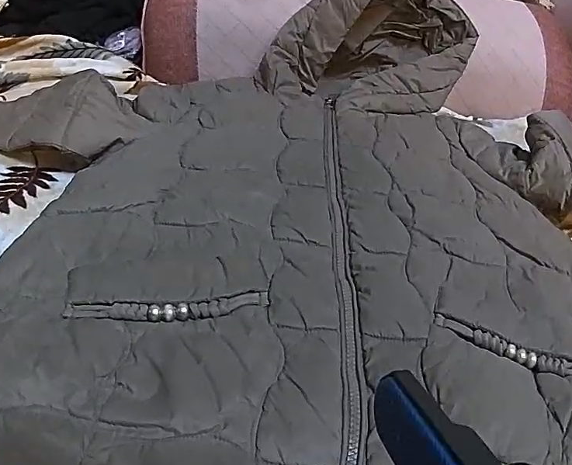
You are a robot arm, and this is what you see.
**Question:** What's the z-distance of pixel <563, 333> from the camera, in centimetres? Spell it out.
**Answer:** thirty-three centimetres

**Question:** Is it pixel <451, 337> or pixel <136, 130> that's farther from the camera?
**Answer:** pixel <136, 130>

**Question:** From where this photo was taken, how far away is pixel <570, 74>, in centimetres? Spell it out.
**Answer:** seventy-seven centimetres

